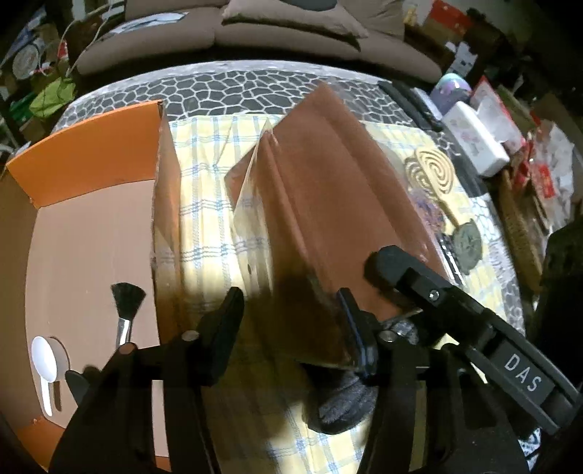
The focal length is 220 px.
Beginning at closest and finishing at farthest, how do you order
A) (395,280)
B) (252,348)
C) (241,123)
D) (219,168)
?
(395,280)
(252,348)
(219,168)
(241,123)

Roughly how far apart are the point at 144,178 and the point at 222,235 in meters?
0.11

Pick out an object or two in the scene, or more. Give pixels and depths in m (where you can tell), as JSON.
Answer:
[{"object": "flat brown packet", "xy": [328, 190], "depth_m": 0.145}, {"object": "small black brush", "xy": [125, 303], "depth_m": 0.143}, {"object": "checked cloth", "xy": [204, 175], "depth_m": 0.220}, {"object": "white spoon", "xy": [43, 354]}, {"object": "orange box", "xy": [83, 153]}, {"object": "white box", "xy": [473, 142], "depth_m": 0.330}]

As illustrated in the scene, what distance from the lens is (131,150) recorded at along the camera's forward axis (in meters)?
0.16

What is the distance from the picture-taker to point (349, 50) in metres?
0.69

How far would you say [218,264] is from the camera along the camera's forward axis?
7.36 inches

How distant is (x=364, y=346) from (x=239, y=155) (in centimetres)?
23.2

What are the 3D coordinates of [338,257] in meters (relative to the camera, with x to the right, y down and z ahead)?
(0.029, 0.013, 0.133)

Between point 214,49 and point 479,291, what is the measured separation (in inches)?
40.51

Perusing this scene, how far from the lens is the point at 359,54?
0.72 meters

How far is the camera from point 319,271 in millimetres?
133

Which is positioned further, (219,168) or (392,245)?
(219,168)

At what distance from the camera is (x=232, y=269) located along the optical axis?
188 mm

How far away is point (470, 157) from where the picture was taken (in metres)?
0.35

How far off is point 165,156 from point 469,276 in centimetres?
38.5

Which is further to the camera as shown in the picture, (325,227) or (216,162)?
(216,162)

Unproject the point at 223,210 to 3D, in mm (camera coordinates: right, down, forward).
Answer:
(-64, -24, 209)

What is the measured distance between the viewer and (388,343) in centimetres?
6.9
